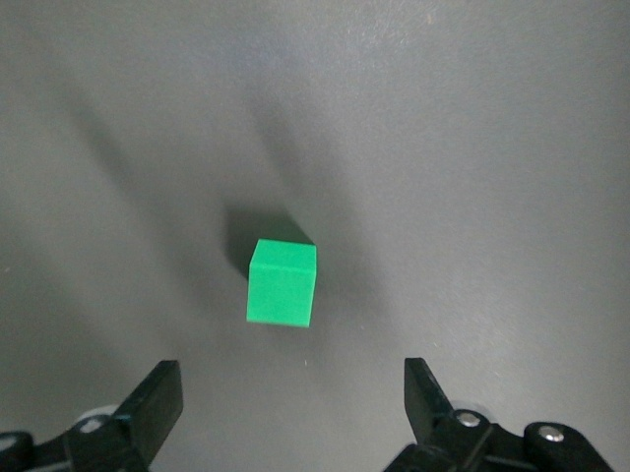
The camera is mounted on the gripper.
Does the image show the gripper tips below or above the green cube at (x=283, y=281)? below
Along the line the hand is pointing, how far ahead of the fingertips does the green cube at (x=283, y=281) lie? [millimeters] 39 millimeters
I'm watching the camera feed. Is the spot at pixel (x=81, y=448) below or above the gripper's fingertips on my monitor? below
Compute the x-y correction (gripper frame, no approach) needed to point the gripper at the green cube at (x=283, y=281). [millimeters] left 8 millimeters; up 37 millimeters
